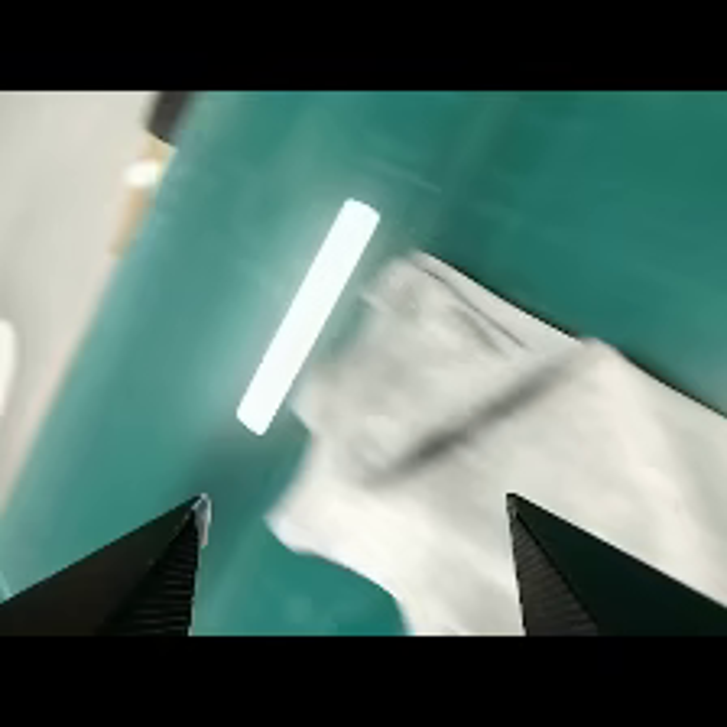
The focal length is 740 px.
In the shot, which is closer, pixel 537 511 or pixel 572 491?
pixel 537 511

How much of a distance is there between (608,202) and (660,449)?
0.128 m

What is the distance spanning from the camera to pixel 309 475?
471mm

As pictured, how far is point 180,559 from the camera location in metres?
0.150

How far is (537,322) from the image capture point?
381 mm

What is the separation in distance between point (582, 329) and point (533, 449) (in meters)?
0.064

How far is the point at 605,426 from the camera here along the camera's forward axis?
34.6 cm

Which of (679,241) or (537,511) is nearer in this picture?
(537,511)

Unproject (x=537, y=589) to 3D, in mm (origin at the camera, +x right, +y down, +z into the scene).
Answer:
(44, 37, 147)

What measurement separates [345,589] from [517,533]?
0.961ft

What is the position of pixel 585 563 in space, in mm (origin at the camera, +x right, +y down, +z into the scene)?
(46, 27, 127)

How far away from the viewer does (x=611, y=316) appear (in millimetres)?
358

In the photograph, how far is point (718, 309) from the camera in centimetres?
32.5

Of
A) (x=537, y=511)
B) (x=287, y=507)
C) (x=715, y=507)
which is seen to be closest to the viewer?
(x=537, y=511)

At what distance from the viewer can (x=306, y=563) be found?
0.463m

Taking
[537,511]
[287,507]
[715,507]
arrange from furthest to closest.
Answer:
[287,507] → [715,507] → [537,511]

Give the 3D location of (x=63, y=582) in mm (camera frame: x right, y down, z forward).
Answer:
(-42, 30, 123)

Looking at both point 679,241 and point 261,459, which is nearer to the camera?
point 679,241

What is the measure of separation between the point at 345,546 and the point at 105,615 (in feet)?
1.085

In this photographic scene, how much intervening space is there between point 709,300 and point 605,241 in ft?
0.196

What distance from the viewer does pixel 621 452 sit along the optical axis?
337mm

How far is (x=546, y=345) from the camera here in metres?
0.375

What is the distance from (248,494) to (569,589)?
393 millimetres
